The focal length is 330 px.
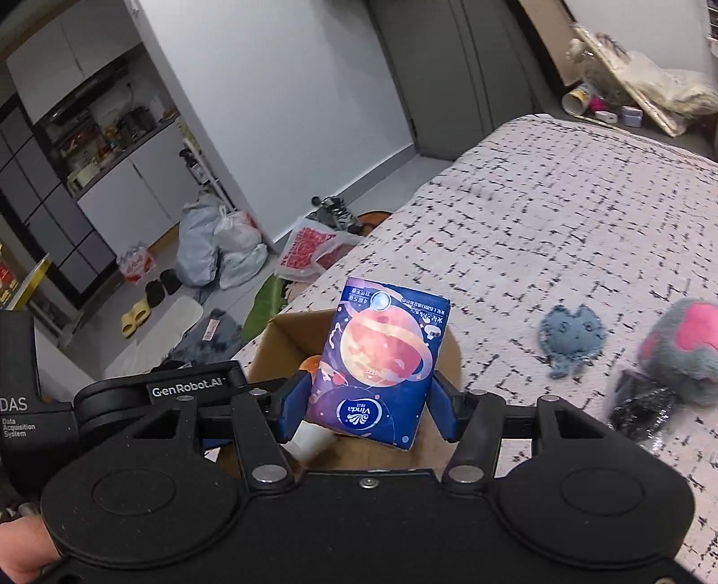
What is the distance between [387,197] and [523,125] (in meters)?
0.942

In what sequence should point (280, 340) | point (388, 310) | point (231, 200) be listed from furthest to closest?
point (231, 200), point (280, 340), point (388, 310)

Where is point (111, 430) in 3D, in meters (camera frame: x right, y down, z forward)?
(-0.104, 0.054, 0.097)

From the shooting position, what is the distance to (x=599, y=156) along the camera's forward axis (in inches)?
16.86

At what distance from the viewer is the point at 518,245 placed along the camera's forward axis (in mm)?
370

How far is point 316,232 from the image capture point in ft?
3.972

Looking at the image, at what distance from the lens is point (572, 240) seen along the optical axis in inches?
13.28

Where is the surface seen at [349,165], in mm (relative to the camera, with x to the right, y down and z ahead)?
(-91, -605, 1471)

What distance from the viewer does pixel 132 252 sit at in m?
1.843

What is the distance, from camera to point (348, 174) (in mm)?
1489

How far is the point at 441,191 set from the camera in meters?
0.497

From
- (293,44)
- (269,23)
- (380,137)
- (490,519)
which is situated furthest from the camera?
(380,137)

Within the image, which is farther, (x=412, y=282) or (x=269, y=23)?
(x=269, y=23)

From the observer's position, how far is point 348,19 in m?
1.117

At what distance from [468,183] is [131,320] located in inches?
70.13

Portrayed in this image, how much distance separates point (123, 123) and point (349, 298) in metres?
2.748

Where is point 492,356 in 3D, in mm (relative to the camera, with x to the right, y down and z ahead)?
(116, 56, 296)

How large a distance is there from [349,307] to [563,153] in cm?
52.7

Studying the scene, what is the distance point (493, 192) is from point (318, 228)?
0.872 metres

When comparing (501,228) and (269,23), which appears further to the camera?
(269,23)

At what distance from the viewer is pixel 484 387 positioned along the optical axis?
279 millimetres

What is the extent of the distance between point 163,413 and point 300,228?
123.0 cm

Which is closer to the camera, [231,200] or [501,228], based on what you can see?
[501,228]
